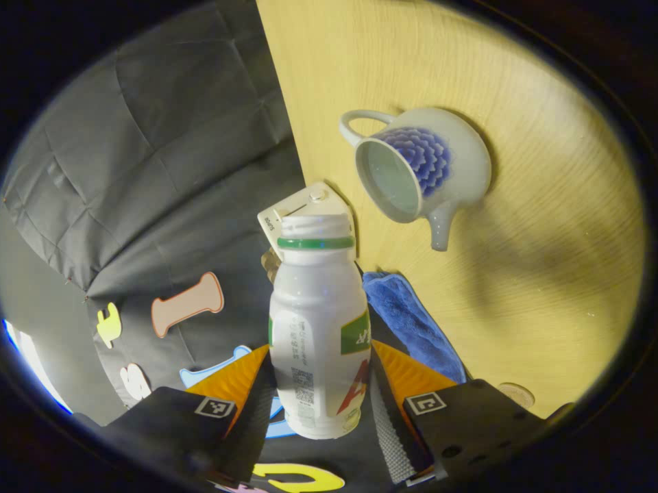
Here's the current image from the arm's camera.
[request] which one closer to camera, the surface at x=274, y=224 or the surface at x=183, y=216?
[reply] The surface at x=274, y=224
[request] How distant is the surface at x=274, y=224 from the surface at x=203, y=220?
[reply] 0.385 m
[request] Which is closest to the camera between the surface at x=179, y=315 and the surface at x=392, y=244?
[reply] The surface at x=392, y=244
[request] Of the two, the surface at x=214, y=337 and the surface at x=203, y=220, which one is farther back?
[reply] The surface at x=203, y=220
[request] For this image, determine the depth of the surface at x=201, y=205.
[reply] 0.592 m
